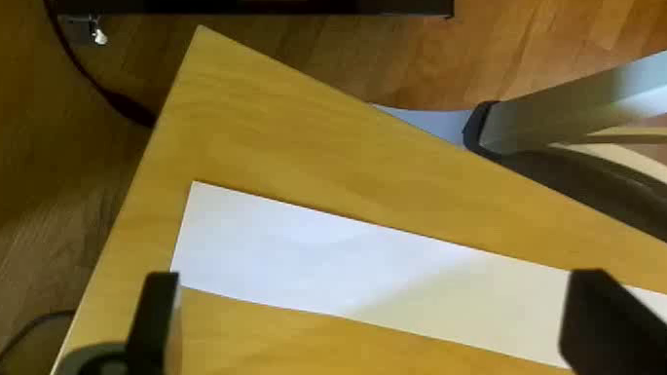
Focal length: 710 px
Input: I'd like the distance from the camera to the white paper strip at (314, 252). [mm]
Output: 518 mm
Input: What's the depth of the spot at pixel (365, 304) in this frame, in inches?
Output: 20.9 in
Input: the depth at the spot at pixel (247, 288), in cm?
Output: 50.7 cm
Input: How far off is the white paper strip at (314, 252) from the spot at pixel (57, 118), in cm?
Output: 88.2 cm
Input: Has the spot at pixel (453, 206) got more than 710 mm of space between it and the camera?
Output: no
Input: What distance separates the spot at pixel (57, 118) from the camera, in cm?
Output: 123.7 cm
